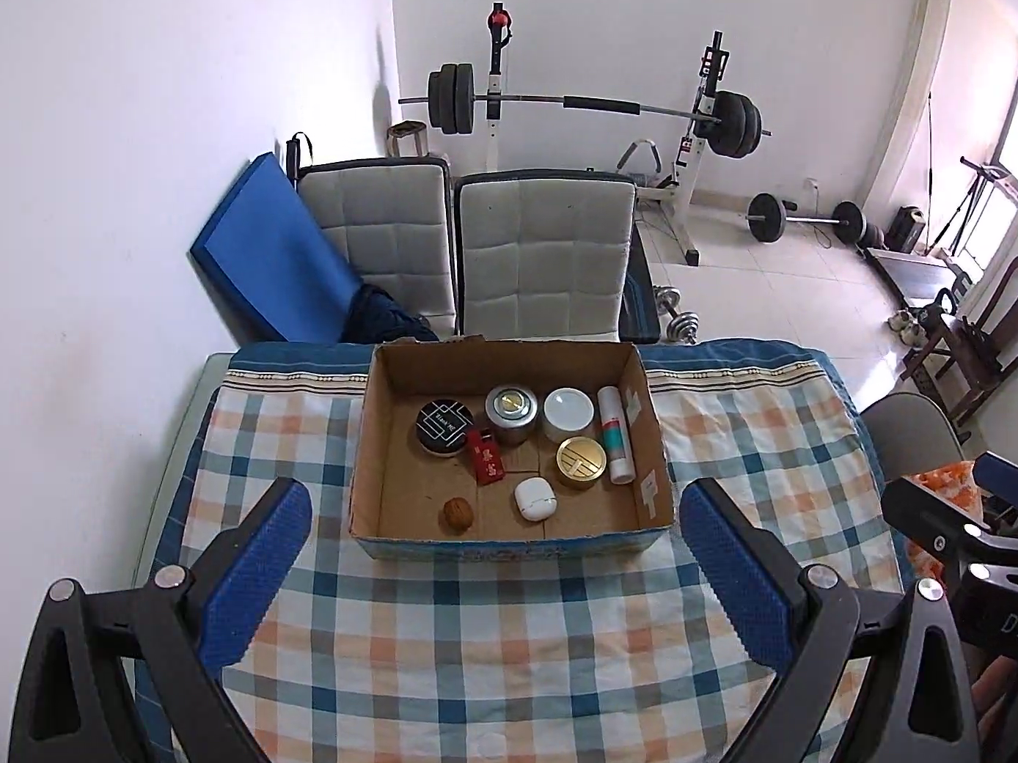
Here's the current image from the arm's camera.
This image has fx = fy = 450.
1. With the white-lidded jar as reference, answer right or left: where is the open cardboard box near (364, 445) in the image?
Left.
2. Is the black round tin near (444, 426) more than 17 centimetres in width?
Nope.
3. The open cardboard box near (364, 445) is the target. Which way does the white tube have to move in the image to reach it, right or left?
Left.
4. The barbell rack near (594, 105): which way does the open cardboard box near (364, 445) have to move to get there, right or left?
Right.
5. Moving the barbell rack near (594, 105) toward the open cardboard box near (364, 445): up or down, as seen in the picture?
Down.
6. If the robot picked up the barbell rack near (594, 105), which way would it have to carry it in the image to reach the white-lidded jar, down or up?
Down.
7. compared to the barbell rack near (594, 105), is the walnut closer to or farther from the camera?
Closer.
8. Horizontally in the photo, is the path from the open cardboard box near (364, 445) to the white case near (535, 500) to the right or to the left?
Right.
